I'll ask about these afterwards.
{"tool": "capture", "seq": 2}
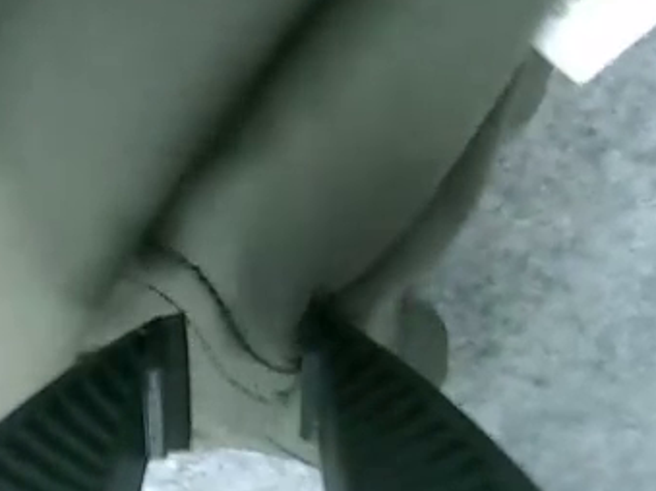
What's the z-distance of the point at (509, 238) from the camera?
16.7cm

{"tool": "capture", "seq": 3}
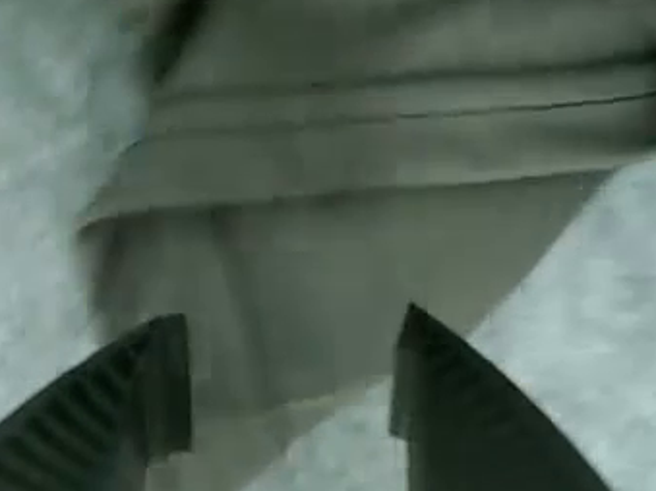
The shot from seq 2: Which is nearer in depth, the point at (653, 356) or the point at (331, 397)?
the point at (331, 397)

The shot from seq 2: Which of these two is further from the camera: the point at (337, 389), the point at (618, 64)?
the point at (618, 64)

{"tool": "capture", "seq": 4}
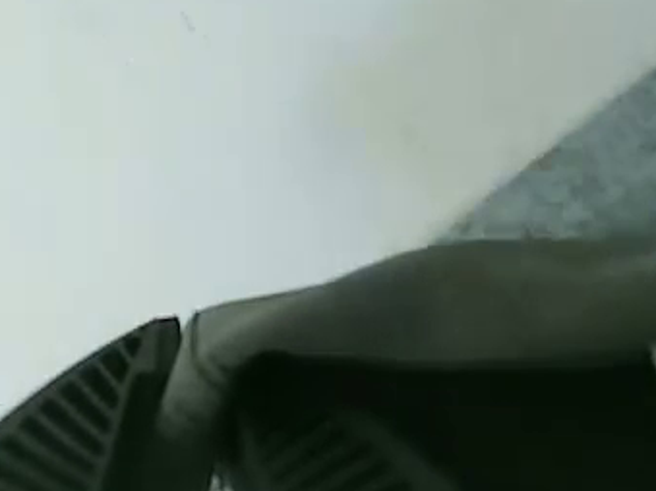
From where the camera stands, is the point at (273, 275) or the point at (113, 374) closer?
the point at (113, 374)

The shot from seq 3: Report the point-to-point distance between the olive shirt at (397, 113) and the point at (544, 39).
2.9cm

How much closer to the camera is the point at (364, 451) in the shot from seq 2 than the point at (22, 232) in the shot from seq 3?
6.8cm

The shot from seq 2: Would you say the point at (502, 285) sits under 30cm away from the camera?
yes

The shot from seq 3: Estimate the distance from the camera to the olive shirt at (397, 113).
16.4cm

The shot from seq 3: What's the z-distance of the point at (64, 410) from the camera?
10.7cm

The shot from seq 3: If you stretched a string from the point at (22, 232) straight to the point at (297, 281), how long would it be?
5.6cm

